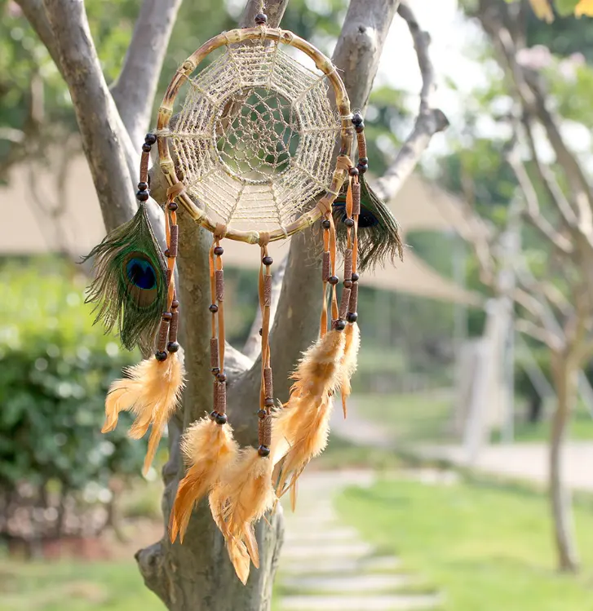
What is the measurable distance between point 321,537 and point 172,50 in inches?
144

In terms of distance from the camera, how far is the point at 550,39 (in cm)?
1234

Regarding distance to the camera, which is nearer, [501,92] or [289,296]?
[289,296]

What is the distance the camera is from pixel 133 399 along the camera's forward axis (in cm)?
142

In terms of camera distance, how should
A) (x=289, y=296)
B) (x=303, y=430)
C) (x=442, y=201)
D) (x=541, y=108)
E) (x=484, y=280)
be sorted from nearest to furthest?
(x=303, y=430)
(x=289, y=296)
(x=541, y=108)
(x=484, y=280)
(x=442, y=201)

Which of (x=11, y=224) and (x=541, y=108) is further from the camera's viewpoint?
(x=11, y=224)

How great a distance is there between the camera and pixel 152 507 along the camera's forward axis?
18.8ft

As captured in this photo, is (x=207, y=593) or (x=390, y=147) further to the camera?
(x=390, y=147)

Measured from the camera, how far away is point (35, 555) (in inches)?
193

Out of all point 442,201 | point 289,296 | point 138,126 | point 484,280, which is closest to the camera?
point 289,296

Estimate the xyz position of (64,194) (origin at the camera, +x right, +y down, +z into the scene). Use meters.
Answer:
(-1.66, -0.80, 6.30)

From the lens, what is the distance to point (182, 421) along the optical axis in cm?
196

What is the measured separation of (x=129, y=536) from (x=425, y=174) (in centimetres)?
398

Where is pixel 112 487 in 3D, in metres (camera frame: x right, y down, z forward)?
(-1.09, 1.08, 5.19)

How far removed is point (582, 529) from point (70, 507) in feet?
11.6

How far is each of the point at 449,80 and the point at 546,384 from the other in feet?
30.7

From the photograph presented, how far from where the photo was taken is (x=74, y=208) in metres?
9.05

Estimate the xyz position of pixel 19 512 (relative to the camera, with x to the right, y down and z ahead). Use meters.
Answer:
(-1.64, 1.22, 5.18)

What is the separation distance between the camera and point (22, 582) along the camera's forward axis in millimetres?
4457

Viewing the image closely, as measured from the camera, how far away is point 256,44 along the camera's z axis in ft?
5.26

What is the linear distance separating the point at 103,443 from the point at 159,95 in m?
2.80

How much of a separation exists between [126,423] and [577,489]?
483cm

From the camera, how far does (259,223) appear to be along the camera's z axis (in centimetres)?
149
